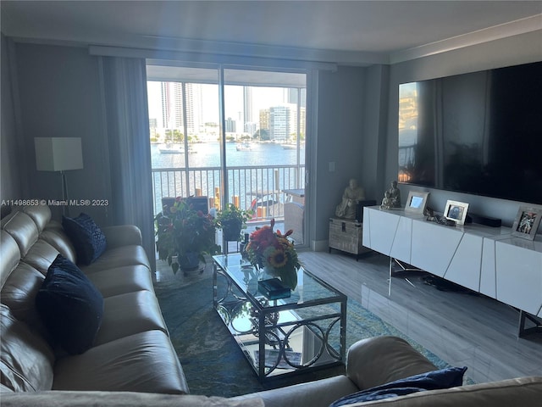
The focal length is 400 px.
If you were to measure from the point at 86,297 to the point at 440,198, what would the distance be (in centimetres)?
341

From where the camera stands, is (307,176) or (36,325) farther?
(307,176)

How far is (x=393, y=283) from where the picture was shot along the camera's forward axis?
3.90 metres

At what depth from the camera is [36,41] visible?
11.5 ft

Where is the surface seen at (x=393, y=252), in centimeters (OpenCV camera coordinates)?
(123, 49, 398)

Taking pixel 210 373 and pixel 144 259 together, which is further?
pixel 144 259

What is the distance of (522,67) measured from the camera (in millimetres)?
3039

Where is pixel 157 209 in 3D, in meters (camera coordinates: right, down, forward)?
(-1.48, 0.07, 5.18)

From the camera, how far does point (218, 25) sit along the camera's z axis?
3.33m

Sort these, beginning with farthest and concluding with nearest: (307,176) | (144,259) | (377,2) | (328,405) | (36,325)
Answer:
(307,176)
(144,259)
(377,2)
(36,325)
(328,405)

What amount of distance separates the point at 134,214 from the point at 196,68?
172 centimetres

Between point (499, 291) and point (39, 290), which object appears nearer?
point (39, 290)

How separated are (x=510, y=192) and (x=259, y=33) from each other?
2.53 meters

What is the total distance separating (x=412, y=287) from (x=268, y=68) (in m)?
2.76

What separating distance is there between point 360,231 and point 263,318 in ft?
8.26

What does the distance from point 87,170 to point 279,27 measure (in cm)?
226

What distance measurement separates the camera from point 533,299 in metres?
2.69

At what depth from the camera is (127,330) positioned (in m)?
2.03

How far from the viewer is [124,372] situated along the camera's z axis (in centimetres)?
163

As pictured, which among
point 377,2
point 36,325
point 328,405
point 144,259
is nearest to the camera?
point 328,405

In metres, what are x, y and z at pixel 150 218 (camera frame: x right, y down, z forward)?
(-1.26, 0.15, 4.14)

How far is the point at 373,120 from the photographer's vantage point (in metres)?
4.80

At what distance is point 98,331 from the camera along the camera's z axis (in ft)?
6.62
